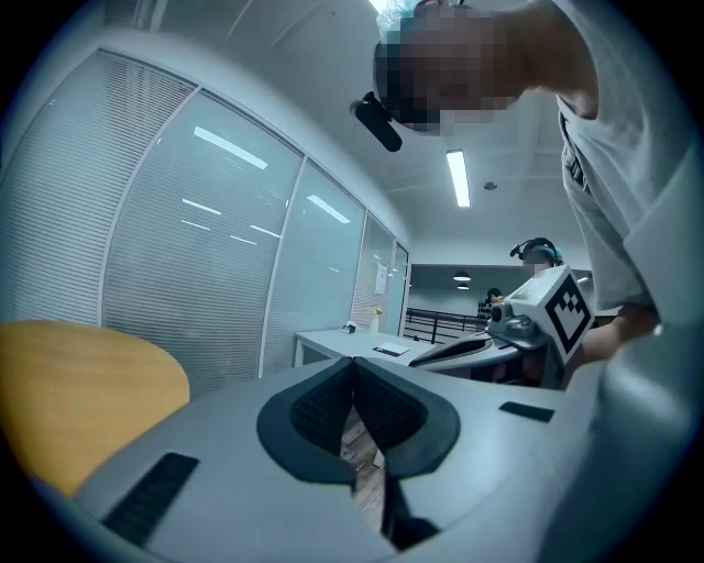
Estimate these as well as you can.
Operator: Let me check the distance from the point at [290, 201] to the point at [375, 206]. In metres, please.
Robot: Approximately 1.5 m.
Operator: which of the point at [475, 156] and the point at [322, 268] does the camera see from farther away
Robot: The point at [475, 156].
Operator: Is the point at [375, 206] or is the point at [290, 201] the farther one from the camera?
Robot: The point at [375, 206].
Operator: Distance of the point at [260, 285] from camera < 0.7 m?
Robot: No.
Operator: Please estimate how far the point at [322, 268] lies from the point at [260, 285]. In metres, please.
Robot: Approximately 0.7 m.
